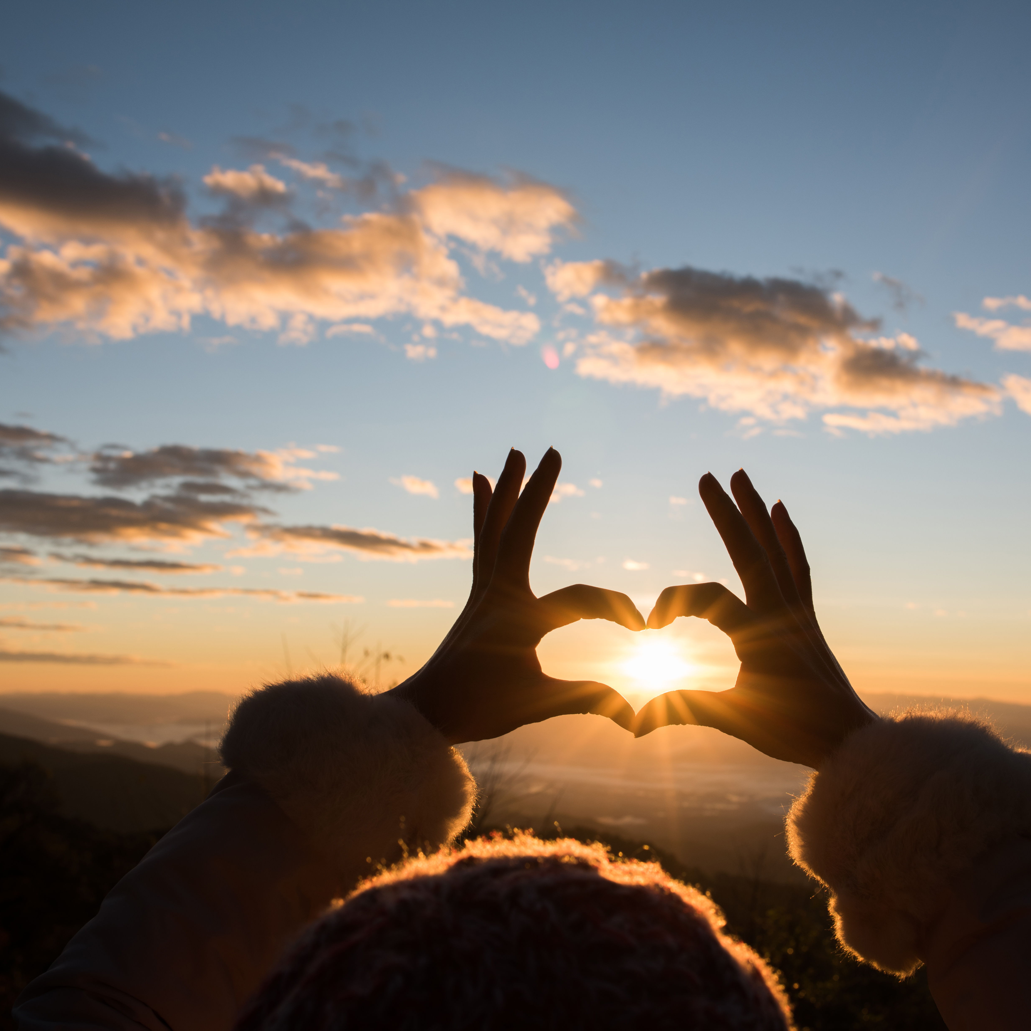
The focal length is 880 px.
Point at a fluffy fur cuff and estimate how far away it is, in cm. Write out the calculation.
Location: (916, 824)
Opposite edges: (830, 886), (1027, 750)
Size in the image = √((1027 - 830)² + (886 - 750)²) = 239 px
Actual size ≈ 13.0 cm
Depth = focal length · actual size / size in the image = 880 · 13.0 / 239 = 47.9 cm
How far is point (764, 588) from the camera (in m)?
0.594
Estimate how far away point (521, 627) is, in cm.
58.7
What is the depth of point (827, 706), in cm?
55.5
